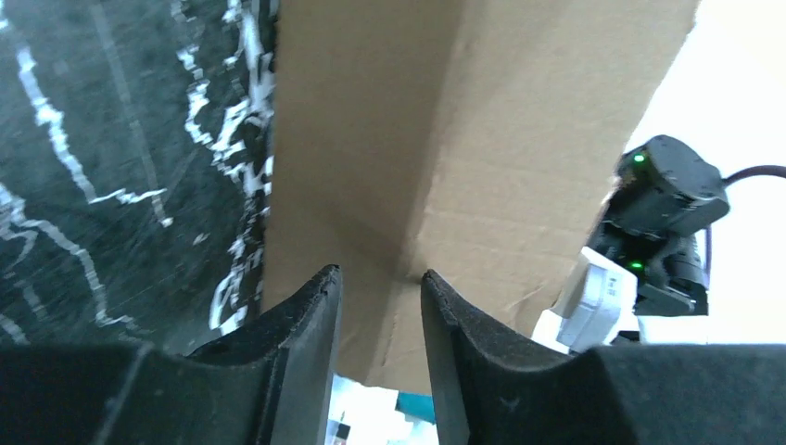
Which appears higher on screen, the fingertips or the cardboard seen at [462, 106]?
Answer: In the photo, the cardboard seen at [462, 106] appears higher than the fingertips.
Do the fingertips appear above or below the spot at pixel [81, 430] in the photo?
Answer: The fingertips appear above the spot at pixel [81, 430] in the photo.
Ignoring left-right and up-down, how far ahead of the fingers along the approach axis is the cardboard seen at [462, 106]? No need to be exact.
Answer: 2cm in the pointing direction.
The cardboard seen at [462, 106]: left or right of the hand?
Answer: For the cardboard seen at [462, 106], it's right.
